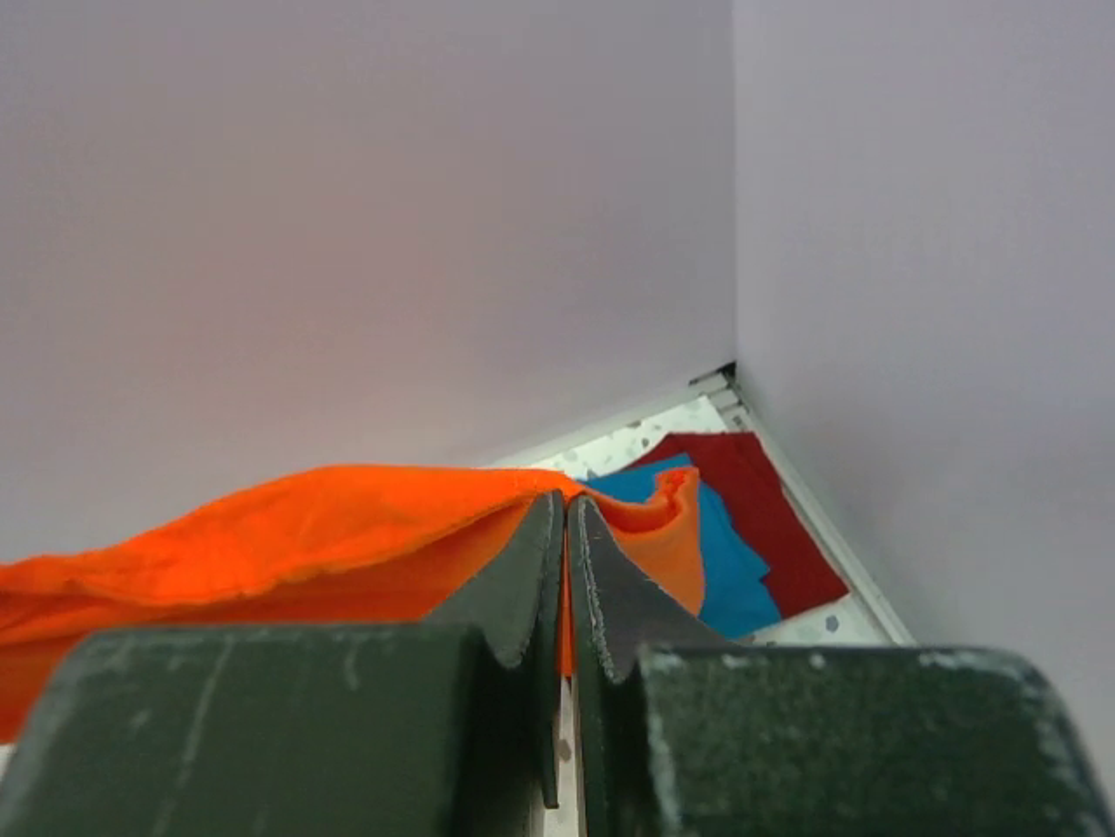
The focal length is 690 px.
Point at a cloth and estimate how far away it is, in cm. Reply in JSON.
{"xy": [734, 466], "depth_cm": 73.9}
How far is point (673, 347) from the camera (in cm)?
80.7
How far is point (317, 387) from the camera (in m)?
0.676
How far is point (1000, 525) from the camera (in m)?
0.467
